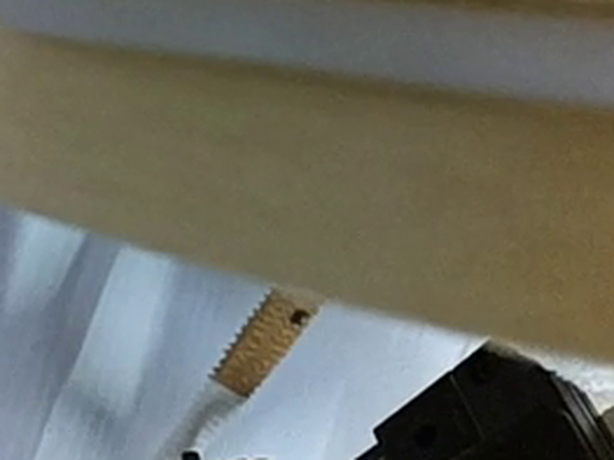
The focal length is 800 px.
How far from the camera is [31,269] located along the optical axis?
0.407ft

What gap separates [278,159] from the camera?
30 mm

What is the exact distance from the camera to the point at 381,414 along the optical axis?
0.983 feet

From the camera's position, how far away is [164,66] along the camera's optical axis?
0.105 feet

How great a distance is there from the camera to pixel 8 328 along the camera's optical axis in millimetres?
122

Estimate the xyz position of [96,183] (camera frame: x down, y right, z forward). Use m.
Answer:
(-0.002, -0.009, 0.033)

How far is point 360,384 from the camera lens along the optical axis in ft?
0.89

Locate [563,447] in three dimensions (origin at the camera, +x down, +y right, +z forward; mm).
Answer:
(43, 50, 147)

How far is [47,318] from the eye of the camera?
0.13m

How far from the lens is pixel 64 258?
0.13 m

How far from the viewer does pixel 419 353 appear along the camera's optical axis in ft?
1.07

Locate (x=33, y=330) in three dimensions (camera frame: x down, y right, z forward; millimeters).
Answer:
(18, -45, 127)
